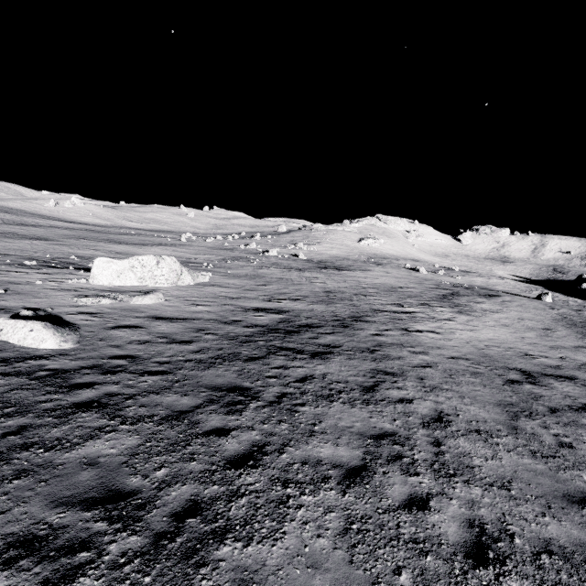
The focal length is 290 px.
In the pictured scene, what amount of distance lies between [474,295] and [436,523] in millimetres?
36709

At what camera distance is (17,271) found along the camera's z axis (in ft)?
62.7

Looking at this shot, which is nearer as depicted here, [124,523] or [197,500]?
[124,523]

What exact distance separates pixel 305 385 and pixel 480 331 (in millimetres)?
16227

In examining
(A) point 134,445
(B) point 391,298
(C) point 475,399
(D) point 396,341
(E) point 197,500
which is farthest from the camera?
(B) point 391,298

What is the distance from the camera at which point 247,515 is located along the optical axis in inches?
181

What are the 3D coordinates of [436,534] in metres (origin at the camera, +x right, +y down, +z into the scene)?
(2.31, 3.90, 4.73)

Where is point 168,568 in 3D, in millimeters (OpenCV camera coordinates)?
(-1594, 3509, 3736)

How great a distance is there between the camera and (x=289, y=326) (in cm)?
1580

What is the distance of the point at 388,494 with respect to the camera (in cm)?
540

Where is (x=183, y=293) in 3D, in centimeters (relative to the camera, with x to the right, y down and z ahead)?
(-745, 3, 1994)

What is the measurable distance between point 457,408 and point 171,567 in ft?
28.2

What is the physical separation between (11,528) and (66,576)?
1204 millimetres

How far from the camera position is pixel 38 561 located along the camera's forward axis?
143 inches

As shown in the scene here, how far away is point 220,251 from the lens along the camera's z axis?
52.3m

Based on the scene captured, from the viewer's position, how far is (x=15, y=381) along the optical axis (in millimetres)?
7578

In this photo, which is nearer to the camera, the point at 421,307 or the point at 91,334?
the point at 91,334

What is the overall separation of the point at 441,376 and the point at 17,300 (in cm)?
1914

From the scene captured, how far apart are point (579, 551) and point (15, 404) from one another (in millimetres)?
11250

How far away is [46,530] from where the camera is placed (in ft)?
13.1

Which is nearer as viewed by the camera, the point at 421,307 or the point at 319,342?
the point at 319,342

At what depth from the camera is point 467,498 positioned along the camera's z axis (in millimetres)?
5582

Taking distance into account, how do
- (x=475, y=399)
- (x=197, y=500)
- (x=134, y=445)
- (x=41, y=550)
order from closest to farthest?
(x=41, y=550), (x=197, y=500), (x=134, y=445), (x=475, y=399)
